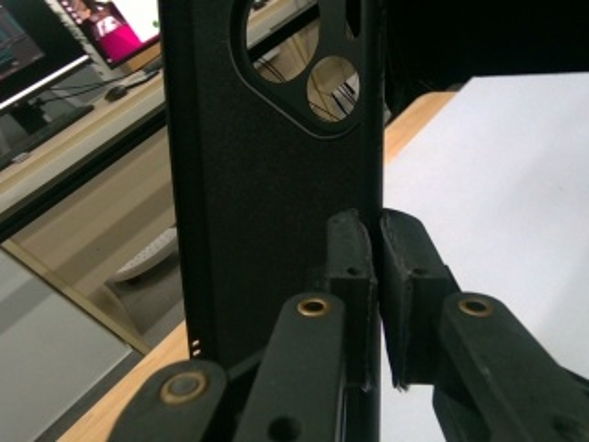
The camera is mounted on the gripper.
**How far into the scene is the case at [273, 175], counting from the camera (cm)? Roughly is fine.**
roughly 14 centimeters

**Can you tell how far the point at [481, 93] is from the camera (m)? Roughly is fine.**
roughly 0.55 meters

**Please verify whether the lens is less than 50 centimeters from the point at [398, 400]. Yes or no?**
yes

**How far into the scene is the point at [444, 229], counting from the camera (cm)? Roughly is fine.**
roughly 39 centimeters

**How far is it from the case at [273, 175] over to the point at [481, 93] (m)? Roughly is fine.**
roughly 0.52 meters

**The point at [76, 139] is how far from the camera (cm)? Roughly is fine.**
roughly 123 centimeters

